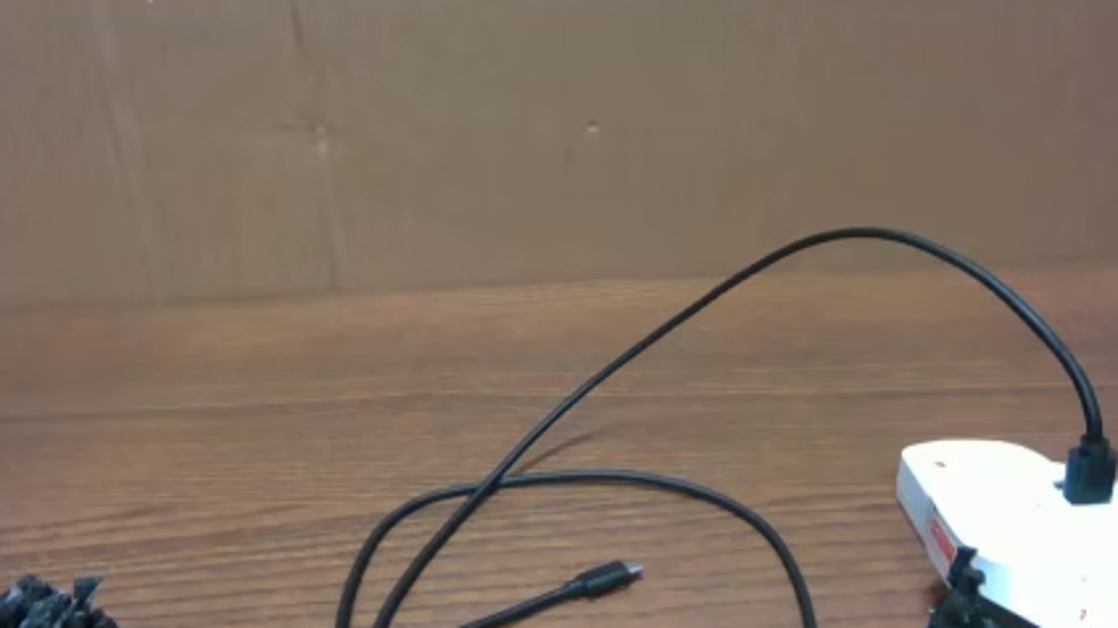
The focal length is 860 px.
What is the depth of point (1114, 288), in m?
0.560
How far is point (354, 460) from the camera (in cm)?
45.0
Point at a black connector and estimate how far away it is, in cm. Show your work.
Pixel: (1087, 486)
Endpoints: (1085, 502), (1096, 439)
Size in the image = √((1096 - 1085)² + (502 - 439)²) = 64 px
Physical size ≈ 2.2 cm
Depth = focal length × physical size / size in the image = 860 × 2.2 / 64 = 29.6 cm
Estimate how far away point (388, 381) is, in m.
0.524
